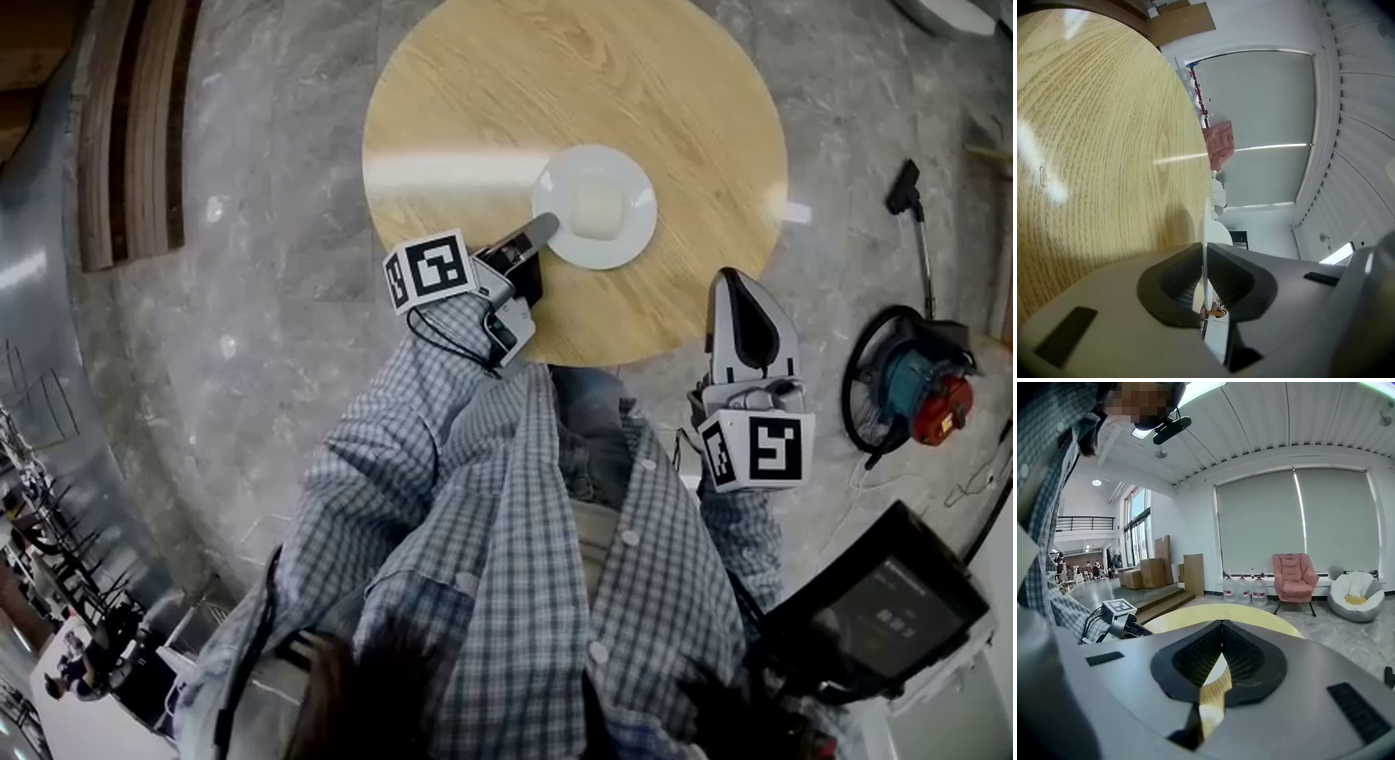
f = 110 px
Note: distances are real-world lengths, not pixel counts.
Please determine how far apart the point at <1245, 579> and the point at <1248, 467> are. approximately 223 cm
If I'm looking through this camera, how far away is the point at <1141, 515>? approximately 377 cm
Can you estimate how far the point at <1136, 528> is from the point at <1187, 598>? approximately 384 cm
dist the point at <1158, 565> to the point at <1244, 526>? approximately 214 cm
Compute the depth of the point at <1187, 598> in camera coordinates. approximately 226 cm
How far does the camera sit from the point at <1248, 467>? approximately 159 cm
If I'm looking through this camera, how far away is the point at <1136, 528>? approximately 414 cm
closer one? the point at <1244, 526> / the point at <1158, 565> the point at <1244, 526>
